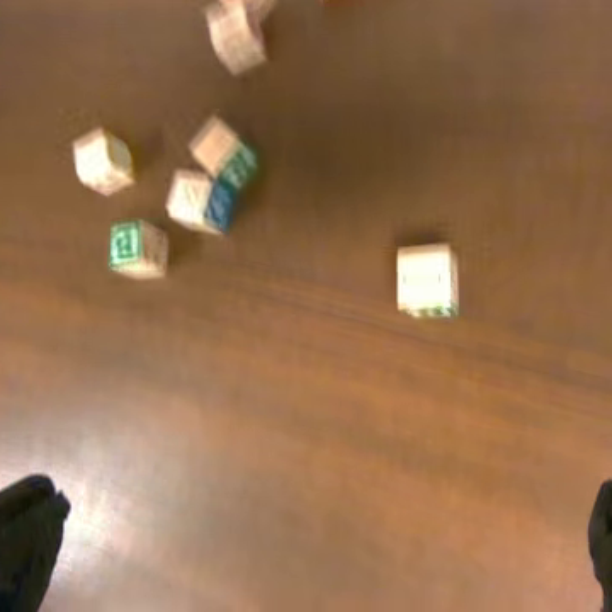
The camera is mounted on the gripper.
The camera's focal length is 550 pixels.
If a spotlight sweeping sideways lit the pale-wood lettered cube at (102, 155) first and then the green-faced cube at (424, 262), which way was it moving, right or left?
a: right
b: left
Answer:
a: right
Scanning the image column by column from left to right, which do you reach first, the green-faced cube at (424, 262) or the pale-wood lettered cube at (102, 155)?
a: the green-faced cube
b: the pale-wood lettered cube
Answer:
b: the pale-wood lettered cube
